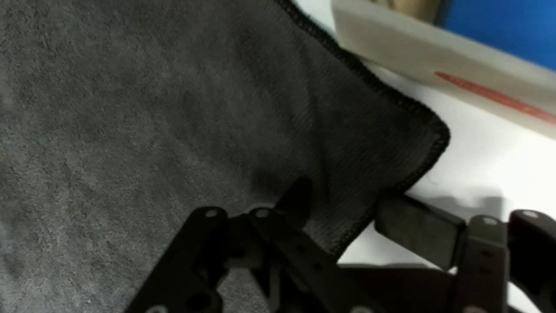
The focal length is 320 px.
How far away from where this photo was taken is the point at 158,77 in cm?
17.9

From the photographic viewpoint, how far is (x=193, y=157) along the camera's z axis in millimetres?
180

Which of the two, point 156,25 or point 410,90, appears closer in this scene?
point 410,90

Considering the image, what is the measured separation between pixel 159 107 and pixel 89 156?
0.06m

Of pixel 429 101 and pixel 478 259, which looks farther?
pixel 429 101

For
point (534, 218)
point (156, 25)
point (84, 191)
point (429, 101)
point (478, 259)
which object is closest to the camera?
point (478, 259)

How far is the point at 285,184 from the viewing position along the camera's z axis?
0.550ft

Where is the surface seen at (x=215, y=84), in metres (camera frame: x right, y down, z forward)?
(-0.035, -0.039, 0.171)

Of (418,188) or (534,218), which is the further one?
(418,188)

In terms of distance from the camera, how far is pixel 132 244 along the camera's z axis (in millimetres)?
194

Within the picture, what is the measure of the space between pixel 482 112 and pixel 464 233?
0.07 meters

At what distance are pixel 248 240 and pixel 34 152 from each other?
17.2 cm

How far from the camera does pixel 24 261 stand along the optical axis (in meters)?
0.21

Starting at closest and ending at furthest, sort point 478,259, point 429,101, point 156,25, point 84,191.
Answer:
1. point 478,259
2. point 429,101
3. point 156,25
4. point 84,191

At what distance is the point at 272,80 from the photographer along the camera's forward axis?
0.537 feet

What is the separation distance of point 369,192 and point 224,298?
9.6 centimetres

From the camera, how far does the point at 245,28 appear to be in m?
0.16

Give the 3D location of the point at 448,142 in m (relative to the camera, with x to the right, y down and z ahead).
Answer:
(0.080, -0.007, 0.151)

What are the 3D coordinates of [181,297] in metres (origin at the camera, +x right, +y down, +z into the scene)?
(-0.025, 0.036, 0.082)

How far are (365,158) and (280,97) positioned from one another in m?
0.05

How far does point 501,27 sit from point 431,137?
57mm

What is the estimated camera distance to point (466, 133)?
0.492 ft

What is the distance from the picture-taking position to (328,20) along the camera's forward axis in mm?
156
